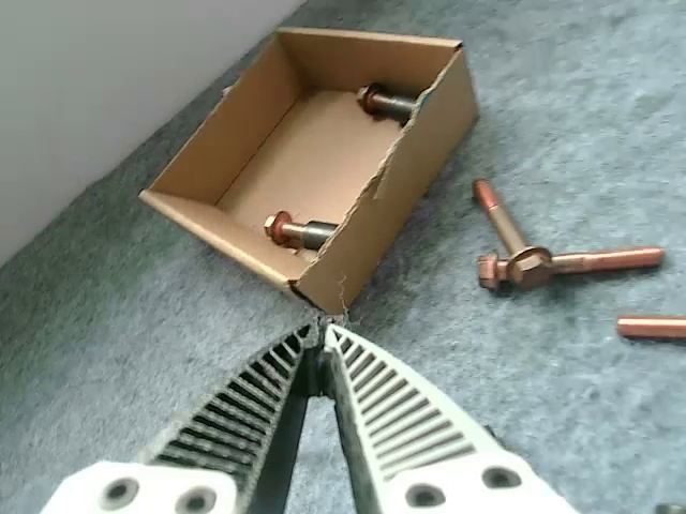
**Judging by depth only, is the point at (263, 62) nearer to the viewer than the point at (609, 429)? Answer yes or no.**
No.

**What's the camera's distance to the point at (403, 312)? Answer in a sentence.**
The z-distance from the camera to the point at (403, 312) is 25.0 centimeters.

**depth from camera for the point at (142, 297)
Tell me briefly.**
The depth at the point at (142, 297) is 35.2 centimeters.

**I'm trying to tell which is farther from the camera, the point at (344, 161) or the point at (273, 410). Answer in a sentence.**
Measured from the camera, the farther of the point at (344, 161) and the point at (273, 410) is the point at (344, 161).

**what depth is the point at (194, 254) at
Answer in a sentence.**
Seen from the camera, the point at (194, 254) lies at a depth of 34.9 centimeters.

